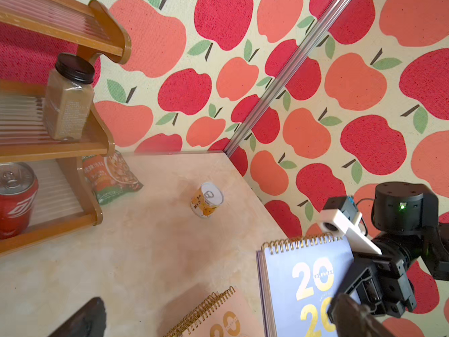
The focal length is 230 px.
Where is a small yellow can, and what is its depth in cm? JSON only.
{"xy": [207, 199], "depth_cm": 59.1}
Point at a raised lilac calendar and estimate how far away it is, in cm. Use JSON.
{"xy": [302, 306], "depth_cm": 25.2}
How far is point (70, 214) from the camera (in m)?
0.42
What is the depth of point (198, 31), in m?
0.53
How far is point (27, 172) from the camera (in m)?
0.30
